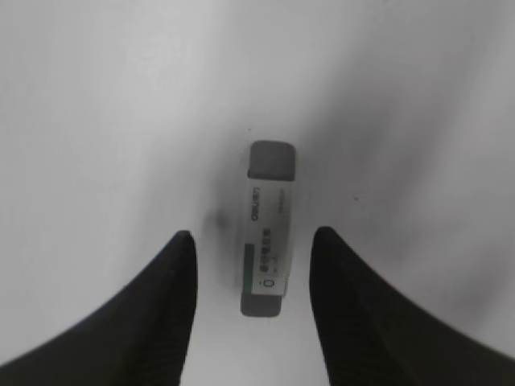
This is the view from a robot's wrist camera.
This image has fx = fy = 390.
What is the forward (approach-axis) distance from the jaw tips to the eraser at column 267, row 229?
0.013 meters
